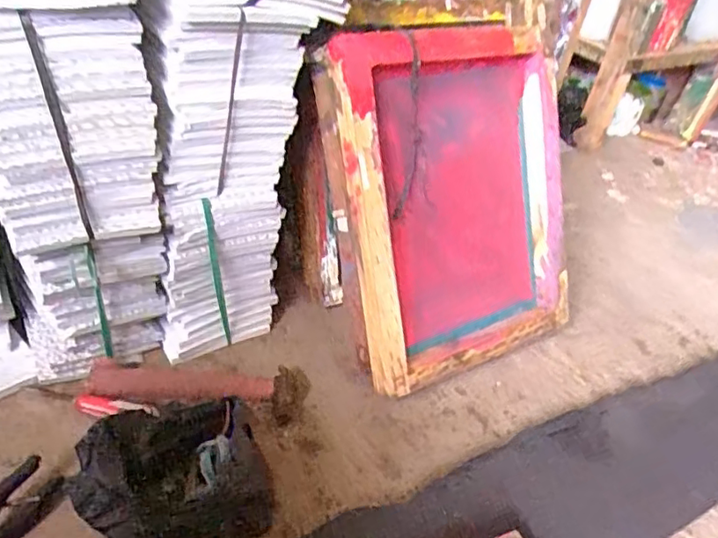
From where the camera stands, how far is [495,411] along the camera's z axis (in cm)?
83.7

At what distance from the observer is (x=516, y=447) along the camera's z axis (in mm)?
753

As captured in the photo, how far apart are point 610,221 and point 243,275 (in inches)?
31.23

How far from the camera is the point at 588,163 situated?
1402mm

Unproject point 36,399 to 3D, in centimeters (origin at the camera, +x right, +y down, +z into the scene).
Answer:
(-39.3, 15.9, 73.1)

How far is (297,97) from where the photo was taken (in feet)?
2.429

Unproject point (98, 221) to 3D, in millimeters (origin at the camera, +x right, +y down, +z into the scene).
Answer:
(-287, -53, 659)

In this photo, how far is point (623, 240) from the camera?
1.198 m

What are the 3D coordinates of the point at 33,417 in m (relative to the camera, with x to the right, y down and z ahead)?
(-0.383, 0.175, 0.705)

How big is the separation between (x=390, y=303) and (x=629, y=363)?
43.0cm

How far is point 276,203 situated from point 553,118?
16.99 inches

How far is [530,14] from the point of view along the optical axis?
862 millimetres

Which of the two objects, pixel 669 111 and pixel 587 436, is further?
pixel 669 111

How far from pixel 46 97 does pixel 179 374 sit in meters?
0.384

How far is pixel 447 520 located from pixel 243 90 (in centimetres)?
55.5

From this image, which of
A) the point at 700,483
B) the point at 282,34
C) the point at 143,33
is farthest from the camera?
the point at 700,483

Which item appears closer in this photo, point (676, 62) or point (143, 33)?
point (143, 33)

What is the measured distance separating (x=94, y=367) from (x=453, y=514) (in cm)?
48.1

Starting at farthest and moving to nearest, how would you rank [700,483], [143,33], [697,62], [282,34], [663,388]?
[697,62] → [663,388] → [700,483] → [282,34] → [143,33]

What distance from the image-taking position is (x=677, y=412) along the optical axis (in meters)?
0.839

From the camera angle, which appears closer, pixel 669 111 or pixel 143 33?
pixel 143 33

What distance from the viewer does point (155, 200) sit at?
0.698m

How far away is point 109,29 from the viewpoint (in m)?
0.583
